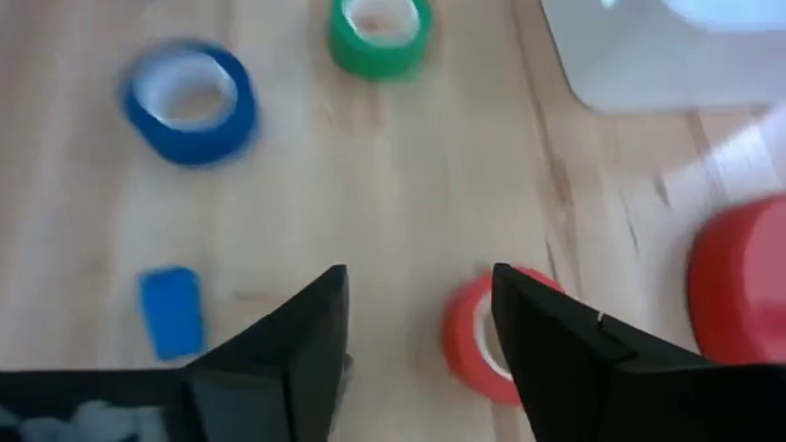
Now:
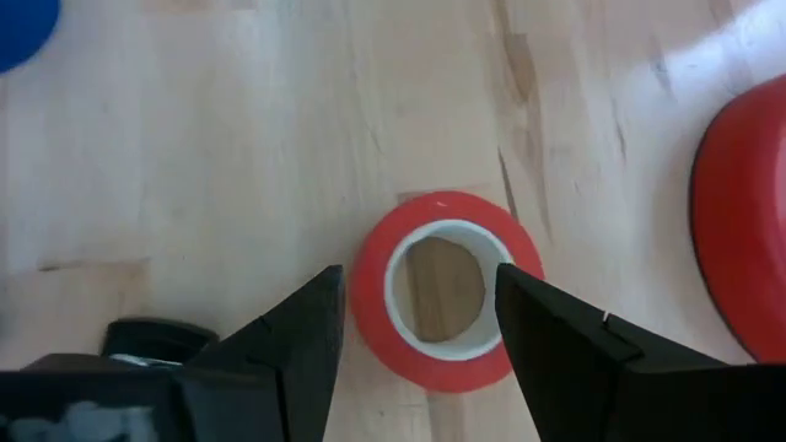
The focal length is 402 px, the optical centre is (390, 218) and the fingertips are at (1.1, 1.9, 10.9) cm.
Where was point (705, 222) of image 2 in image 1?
[698, 303]
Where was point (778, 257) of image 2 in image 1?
[750, 330]
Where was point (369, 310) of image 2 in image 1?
[463, 346]
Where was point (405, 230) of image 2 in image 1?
[483, 289]
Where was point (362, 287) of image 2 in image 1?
[456, 329]
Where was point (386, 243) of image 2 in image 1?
[475, 297]
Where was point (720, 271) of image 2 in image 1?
[710, 340]
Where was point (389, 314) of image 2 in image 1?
[479, 349]
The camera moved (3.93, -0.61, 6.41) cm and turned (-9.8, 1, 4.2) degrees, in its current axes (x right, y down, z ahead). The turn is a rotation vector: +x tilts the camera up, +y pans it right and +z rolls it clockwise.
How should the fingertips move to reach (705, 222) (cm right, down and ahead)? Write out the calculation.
In image 1: (698, 303)
Lens distortion: small, but there's too little parallax to triangulate reliably
Estimated depth ~ 16.0 cm
Right of the camera ~ 12.7 cm
Down from the camera ~ 0.2 cm
Offset = (right, down, depth) - fingertips = (12.7, 0.2, 16.0) - (1.1, 1.9, 10.9) = (11.6, -1.7, 5.1) cm
If I closed now, would that point be between the fingertips? no
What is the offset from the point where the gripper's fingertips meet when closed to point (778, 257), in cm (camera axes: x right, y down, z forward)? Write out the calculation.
In image 1: (750, 330)
Lens distortion: small
With the camera's turn undone = (750, 330) rotated by (9.8, -1, -4.2) degrees = (733, 233)
Shift in x = 733 - 778 = -45 px
Pixels from centre = 733 - 390 = 343 px
Depth = (focal length * move right - pixels from centre * move ahead) / shift = (402 * 3.93 - 343 * 6.41) / (-45) = (1579.86 - 2198.63) / (-45) = -618.77 / (-45) = 13.8 cm
Right of the camera ~ 13.5 cm
Down from the camera ~ 1.3 cm
Offset = (right, down, depth) - fingertips = (13.5, 1.3, 13.8) - (1.1, 1.9, 10.9) = (12.4, -0.6, 2.9) cm
If I closed now, would that point be between the fingertips? no
